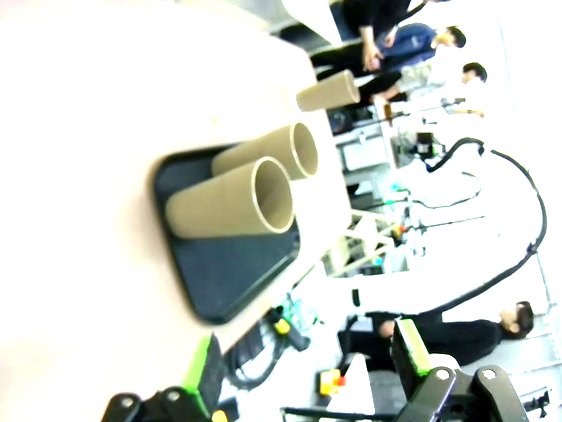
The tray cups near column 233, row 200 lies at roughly 34 centimetres from the camera.
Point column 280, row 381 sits 82 centimetres from the camera.
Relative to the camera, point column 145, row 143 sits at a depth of 40 centimetres.
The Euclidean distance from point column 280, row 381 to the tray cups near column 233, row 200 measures 69 centimetres.
